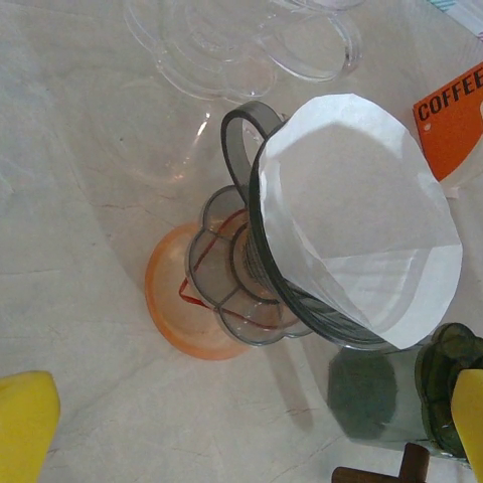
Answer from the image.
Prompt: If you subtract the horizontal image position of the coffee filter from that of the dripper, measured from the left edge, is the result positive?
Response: no

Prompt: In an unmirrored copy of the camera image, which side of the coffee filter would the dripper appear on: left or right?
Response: left

